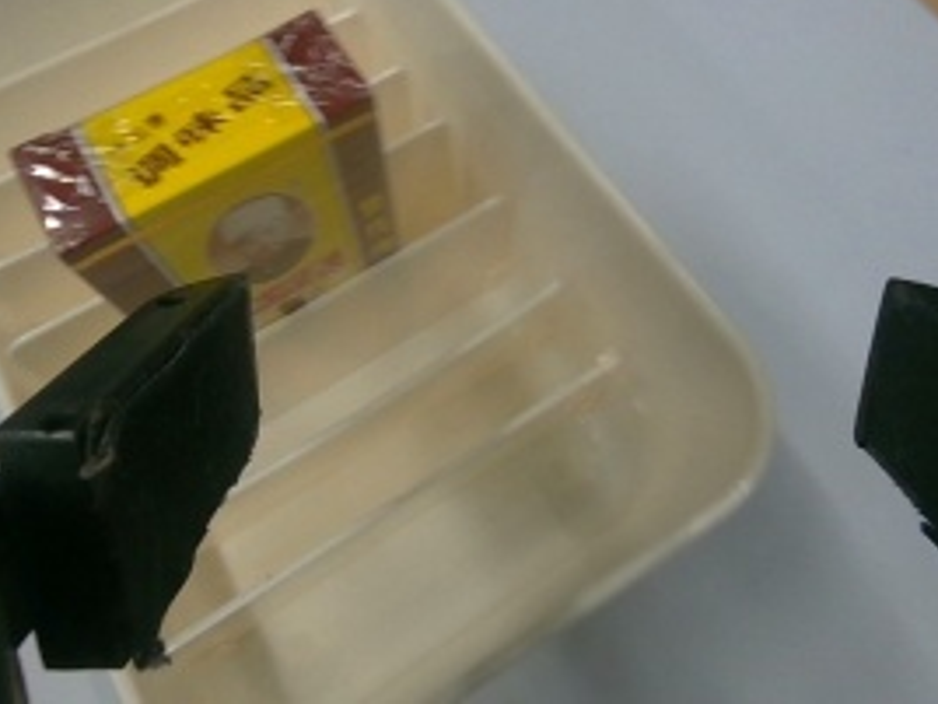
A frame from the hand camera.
| the box at pixel (218, 180) - width (m) | 0.06 |
